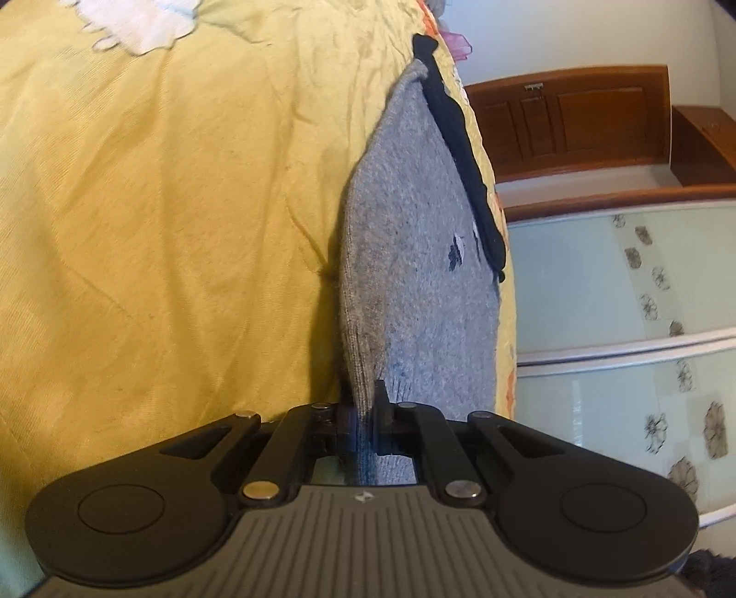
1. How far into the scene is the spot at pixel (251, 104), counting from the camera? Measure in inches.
4.4 in
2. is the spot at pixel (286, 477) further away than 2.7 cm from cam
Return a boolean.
true
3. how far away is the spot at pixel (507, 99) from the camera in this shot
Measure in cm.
198.9 cm
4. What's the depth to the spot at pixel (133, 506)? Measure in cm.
4.6 cm
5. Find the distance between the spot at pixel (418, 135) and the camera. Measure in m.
0.276 m
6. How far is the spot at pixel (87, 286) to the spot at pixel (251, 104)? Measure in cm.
9.0 cm
